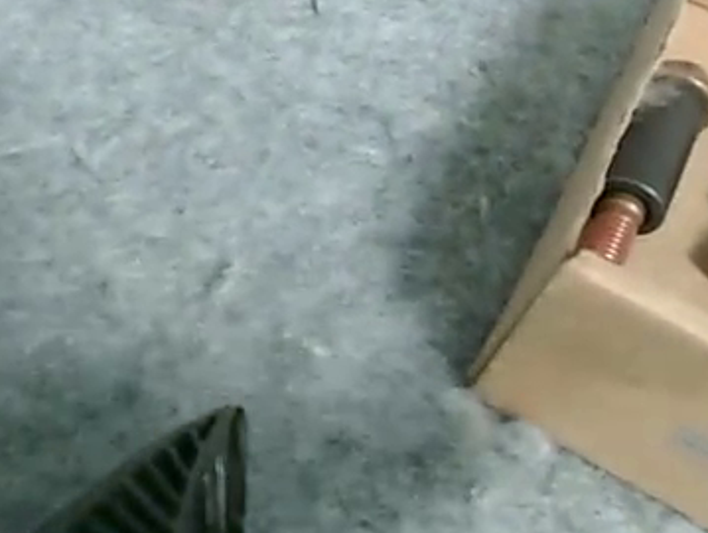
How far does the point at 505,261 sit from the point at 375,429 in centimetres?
5.1

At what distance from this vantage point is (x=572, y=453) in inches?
6.83

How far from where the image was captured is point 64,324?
0.172 m

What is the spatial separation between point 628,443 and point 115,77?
13.7cm

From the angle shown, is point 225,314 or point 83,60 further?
point 83,60

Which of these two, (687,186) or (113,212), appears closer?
(113,212)

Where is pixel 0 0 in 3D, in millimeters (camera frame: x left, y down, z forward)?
(85, -64, 212)

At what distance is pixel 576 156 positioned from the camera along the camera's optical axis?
22.0 centimetres

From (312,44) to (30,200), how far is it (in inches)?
3.18

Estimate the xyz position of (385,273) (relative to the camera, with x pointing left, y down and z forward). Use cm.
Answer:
(-0.7, 0.1, 19.2)

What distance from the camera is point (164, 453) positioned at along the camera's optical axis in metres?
0.110

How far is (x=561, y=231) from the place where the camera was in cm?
16.4

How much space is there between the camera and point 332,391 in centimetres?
17.5

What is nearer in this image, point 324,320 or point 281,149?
point 324,320

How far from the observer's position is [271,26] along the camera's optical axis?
22.4 centimetres

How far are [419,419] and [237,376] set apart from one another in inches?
1.44

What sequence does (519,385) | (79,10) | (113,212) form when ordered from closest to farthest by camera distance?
(519,385) → (113,212) → (79,10)

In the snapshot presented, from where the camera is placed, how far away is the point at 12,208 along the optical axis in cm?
18.3

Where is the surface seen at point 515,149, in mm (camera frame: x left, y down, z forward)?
(-39, -28, 217)

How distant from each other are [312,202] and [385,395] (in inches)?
1.88

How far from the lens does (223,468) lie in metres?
0.112

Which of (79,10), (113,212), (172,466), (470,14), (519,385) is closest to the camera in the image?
(172,466)

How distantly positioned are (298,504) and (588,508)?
0.055 m
